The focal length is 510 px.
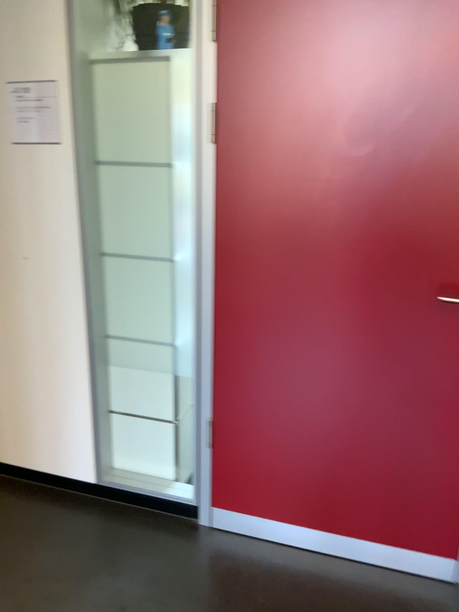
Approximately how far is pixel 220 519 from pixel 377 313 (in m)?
1.07

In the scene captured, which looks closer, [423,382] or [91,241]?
[423,382]

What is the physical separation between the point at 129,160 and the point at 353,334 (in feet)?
3.40

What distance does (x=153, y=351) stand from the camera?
211 cm

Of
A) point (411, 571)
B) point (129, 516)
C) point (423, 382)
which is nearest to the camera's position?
point (423, 382)

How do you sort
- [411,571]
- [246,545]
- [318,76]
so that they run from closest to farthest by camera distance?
1. [318,76]
2. [411,571]
3. [246,545]

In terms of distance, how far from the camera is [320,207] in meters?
1.65

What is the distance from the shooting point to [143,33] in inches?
69.4

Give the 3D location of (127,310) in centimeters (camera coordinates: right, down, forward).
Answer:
(-41, 5, 208)

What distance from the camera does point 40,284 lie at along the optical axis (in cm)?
206

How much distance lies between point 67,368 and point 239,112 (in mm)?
1235

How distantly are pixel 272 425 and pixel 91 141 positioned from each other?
127 centimetres

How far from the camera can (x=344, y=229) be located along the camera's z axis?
1642mm

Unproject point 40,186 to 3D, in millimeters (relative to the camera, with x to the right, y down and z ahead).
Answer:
(-711, -427, 1939)

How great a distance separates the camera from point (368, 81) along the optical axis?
4.93 ft

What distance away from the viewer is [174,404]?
218 cm

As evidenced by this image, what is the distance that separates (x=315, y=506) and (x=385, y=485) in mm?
283

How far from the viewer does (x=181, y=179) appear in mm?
1841

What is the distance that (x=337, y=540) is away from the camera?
6.30 ft

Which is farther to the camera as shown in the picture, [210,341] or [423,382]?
[210,341]

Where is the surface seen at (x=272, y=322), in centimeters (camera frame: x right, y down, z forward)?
(15, 8, 179)

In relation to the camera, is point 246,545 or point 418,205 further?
point 246,545

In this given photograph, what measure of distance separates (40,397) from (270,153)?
1421 millimetres
